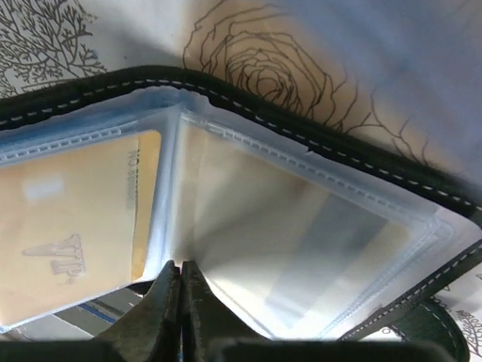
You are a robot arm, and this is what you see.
> For the small black folding card holder near (64,91) to end up horizontally centred in the image, which way sideways does it need to move?
right
> Lateral alignment with the thin orange-yellow plastic credit card near (17,232): which direction should the gripper move?
left
> Answer up or down. In the frame, which way is the thin orange-yellow plastic credit card near (17,232) from the small black folding card holder near (64,91)?
down
